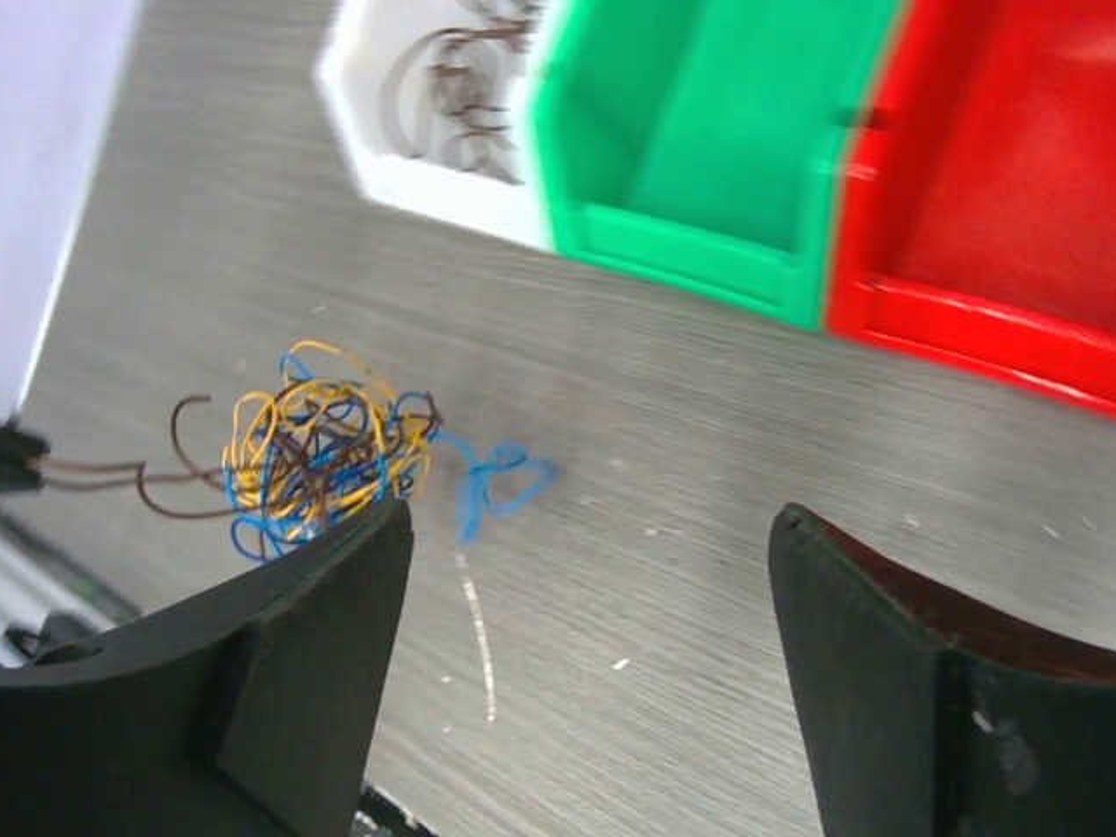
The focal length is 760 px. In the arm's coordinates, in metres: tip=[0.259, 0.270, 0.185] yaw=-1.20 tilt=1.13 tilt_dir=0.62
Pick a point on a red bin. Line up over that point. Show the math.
Red bin: at (1094, 244)
Spot straight below the gripper: (785, 548)
Error right in the image ≈ 0.114 m
Error up in the image ≈ 0.103 m
Image right, in the arm's axes = (cos(yaw), sin(yaw)) = (cos(-1.20), sin(-1.20)) = (0.362, -0.932)
Image up, in the arm's axes = (-sin(yaw), cos(yaw)) = (0.932, 0.362)
Move = error right · image right + error up · image up = 0.114 · (0.362, -0.932) + 0.103 · (0.932, 0.362) = (0.137, -0.069) m
New position = tip + move = (0.259, 0.270) + (0.137, -0.069) = (0.396, 0.201) m
Length of the move = √(0.137² + (-0.069)²) = 0.153 m
Lined up before moving (within 0.02 m)? 0.153 ≥ 0.02, so no
